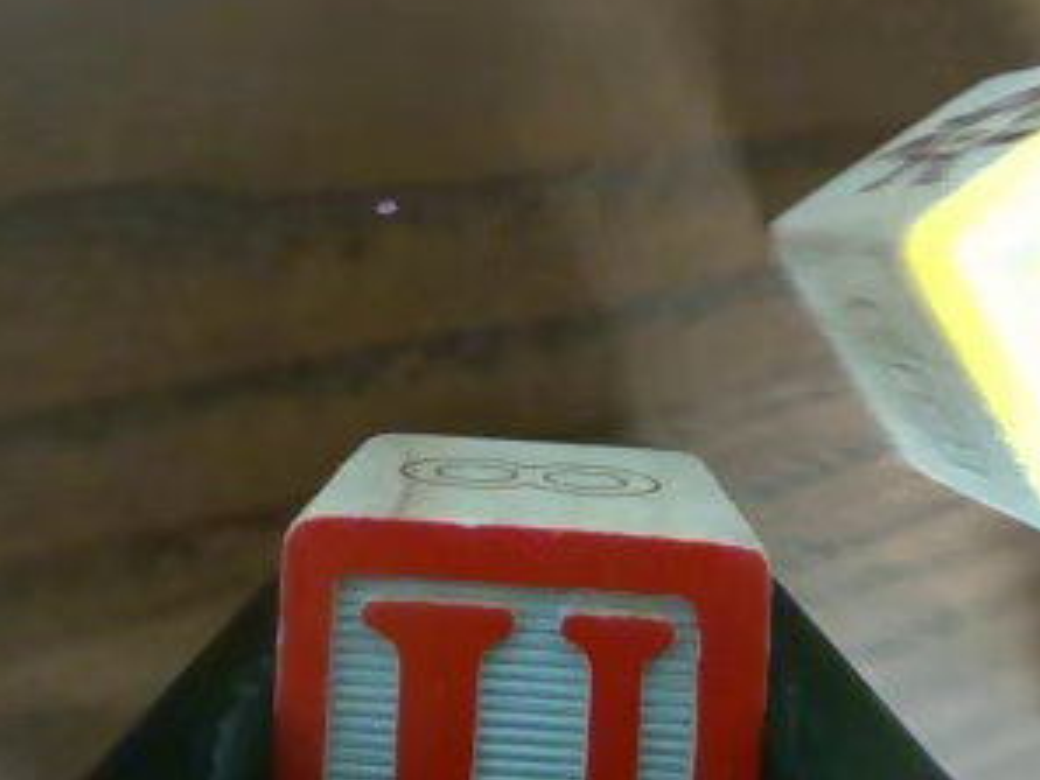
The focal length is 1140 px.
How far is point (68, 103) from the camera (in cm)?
10.9
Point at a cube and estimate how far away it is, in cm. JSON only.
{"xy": [527, 582], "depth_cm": 7.1}
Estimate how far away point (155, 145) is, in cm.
11.0
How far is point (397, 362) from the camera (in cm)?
11.2
